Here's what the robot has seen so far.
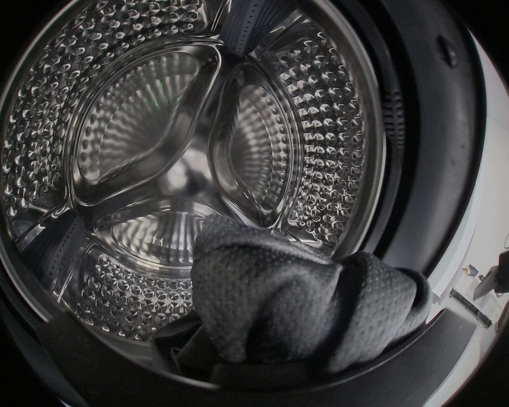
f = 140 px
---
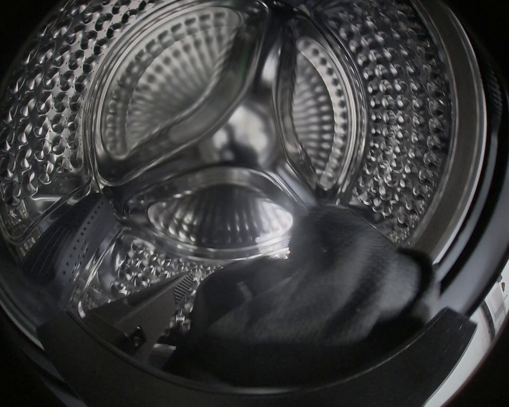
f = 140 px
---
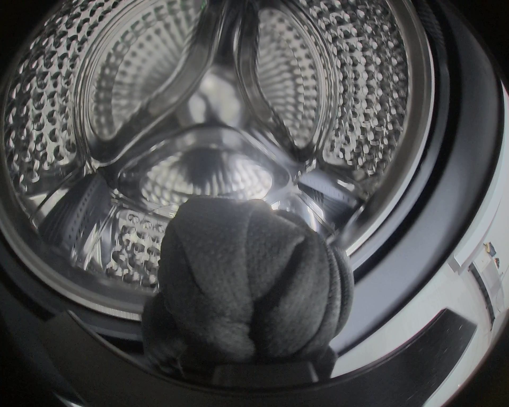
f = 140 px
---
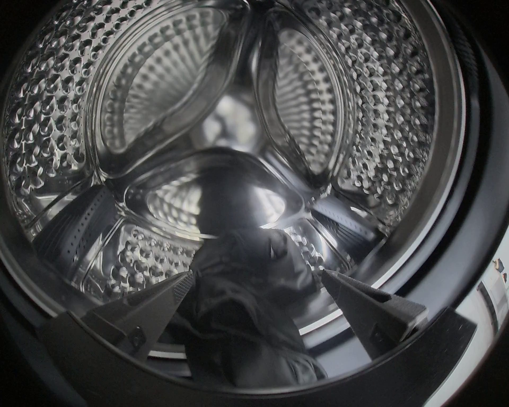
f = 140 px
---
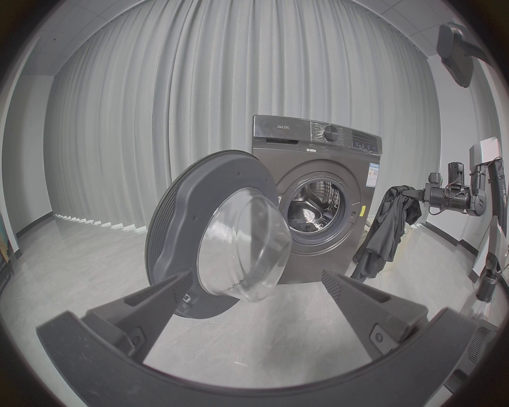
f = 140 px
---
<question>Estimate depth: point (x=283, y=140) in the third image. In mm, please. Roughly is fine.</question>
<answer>281</answer>
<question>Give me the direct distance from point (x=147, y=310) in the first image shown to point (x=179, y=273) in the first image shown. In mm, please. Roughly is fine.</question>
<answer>95</answer>
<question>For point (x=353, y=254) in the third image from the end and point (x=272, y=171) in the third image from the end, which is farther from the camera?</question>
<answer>point (x=272, y=171) in the third image from the end</answer>
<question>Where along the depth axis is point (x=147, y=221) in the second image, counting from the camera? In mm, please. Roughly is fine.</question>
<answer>226</answer>
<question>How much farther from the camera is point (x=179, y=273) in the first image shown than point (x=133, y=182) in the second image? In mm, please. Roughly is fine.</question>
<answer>36</answer>
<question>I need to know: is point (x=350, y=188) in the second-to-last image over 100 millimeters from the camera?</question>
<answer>yes</answer>
